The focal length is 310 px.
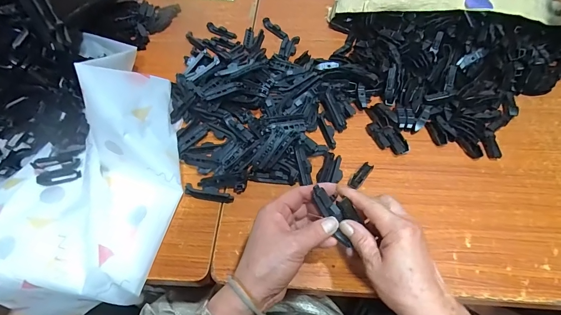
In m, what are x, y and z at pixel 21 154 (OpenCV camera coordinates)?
(-0.428, -0.005, 0.520)

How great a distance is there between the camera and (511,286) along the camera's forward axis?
38.1cm

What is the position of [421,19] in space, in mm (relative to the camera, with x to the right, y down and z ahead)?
(262, -257, 584)

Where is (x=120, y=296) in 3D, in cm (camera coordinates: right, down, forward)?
(-21.6, 18.9, 42.4)

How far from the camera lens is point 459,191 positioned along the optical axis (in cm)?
45.3

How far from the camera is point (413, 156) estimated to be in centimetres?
49.2

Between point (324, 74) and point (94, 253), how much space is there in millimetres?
447

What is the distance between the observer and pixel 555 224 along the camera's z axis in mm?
421

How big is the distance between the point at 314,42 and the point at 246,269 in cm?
50.4

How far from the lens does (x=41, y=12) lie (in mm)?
535

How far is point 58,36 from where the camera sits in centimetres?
57.3

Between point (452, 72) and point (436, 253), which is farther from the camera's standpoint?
point (452, 72)

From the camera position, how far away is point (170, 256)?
422mm

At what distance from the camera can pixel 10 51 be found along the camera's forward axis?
21.85 inches

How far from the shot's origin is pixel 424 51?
0.568m

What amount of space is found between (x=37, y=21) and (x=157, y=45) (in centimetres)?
21.0

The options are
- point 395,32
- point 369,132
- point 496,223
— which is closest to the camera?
point 496,223

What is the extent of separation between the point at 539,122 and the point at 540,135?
1.08 inches

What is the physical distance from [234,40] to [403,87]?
35.5 centimetres

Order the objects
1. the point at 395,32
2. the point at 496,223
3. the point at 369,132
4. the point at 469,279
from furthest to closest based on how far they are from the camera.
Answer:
the point at 395,32 → the point at 369,132 → the point at 496,223 → the point at 469,279

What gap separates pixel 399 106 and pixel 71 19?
0.629 metres

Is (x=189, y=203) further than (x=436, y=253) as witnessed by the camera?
Yes

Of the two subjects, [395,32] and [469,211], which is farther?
[395,32]
